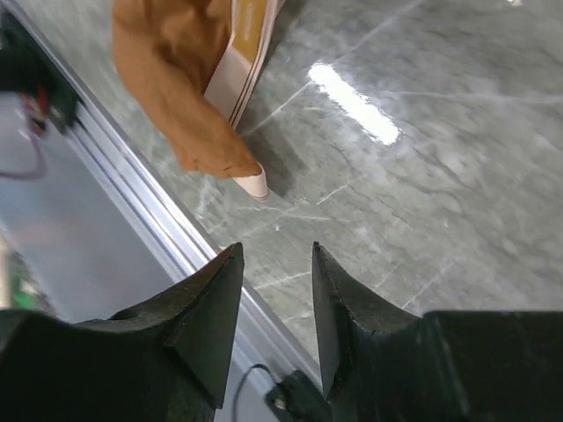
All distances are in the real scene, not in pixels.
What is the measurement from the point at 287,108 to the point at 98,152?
0.982ft

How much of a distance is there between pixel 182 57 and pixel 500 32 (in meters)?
0.20

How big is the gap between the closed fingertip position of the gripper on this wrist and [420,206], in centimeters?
11.6

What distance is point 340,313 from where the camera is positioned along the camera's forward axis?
0.251ft

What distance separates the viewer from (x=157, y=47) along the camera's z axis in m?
0.24

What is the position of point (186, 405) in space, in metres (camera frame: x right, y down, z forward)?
(-0.022, 0.043, 0.075)

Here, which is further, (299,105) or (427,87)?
(299,105)

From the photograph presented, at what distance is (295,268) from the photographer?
0.971 feet

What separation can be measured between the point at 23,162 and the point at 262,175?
0.57 metres

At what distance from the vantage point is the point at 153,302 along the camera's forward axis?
0.279 ft

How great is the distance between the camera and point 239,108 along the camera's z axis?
0.28 meters

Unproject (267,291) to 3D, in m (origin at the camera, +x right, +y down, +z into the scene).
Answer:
(-0.019, 0.077, 0.323)

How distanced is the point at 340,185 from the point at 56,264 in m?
0.63

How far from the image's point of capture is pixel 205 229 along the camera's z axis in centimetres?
35.2

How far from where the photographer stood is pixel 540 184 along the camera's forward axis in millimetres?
180

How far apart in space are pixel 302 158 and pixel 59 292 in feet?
2.17

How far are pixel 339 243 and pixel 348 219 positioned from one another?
21mm

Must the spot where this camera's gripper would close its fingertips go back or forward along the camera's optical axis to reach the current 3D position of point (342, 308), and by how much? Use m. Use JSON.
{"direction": "back", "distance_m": 0.069}

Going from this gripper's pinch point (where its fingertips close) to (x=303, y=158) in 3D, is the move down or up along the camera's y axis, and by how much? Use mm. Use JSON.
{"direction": "up", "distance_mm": 57}

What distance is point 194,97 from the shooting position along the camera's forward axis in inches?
9.60

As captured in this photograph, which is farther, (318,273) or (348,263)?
(348,263)

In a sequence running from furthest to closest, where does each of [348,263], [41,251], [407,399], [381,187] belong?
[41,251], [348,263], [381,187], [407,399]

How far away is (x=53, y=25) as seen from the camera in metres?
0.42

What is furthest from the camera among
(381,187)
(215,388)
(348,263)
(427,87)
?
(348,263)

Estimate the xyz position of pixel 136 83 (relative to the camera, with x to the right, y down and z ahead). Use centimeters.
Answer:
(-11.0, -9.2, 25.0)

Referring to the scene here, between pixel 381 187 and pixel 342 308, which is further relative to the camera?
pixel 381 187

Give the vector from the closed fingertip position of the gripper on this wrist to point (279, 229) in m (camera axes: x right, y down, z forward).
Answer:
(-0.002, -0.002, 0.145)
